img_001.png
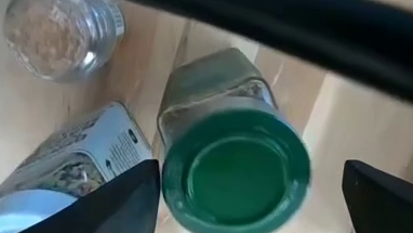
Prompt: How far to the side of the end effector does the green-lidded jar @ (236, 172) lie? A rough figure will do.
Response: Left by 5 mm.

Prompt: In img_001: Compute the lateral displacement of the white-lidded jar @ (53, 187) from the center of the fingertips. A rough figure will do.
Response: Left by 66 mm.

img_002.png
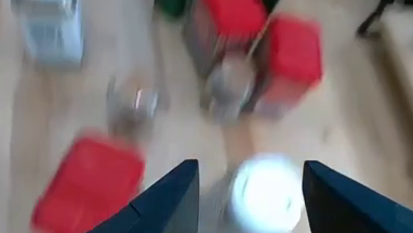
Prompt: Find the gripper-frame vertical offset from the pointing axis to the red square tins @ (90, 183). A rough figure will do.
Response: Down by 55 mm.

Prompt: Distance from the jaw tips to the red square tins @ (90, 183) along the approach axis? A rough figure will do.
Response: Around 83 mm.

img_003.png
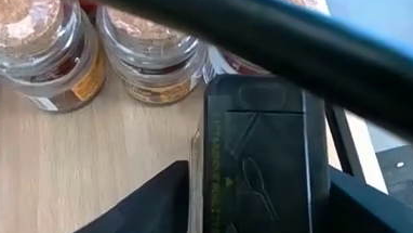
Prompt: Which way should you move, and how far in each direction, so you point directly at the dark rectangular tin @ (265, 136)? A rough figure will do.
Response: Right by 0 mm, up by 22 mm.

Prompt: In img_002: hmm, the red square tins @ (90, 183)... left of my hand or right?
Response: Left.

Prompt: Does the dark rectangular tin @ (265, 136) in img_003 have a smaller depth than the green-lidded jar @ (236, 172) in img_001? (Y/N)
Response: Y.

